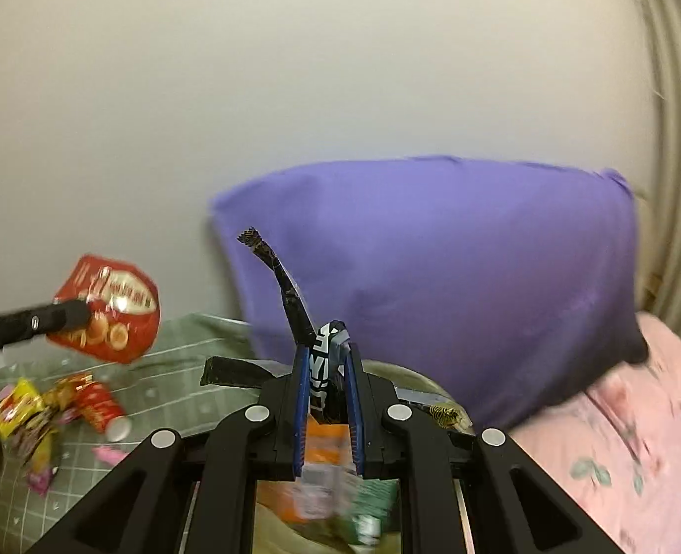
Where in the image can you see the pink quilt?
(622, 441)

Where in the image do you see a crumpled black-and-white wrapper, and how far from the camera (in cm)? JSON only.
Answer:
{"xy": [325, 357], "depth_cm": 11.7}

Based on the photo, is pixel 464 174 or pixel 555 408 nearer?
pixel 464 174

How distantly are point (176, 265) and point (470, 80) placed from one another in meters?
0.578

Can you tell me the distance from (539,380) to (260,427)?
1.987ft

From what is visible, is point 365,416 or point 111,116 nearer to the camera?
point 365,416

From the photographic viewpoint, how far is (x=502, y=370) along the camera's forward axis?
19.30 inches

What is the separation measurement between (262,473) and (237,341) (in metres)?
0.375

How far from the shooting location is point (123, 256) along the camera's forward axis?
37.1 centimetres

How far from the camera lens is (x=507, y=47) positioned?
0.417m

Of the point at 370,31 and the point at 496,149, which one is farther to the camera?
the point at 496,149

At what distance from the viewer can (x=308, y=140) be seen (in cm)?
39.6

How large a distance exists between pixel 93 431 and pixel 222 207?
1.319ft

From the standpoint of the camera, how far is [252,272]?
0.374 metres

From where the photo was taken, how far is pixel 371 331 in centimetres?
36.6

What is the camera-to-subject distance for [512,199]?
0.429 meters

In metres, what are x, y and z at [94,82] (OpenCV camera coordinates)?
(-0.329, -0.268, 0.253)

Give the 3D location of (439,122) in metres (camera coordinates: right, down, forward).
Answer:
(0.166, -0.254, 0.446)

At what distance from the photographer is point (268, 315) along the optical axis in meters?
0.363
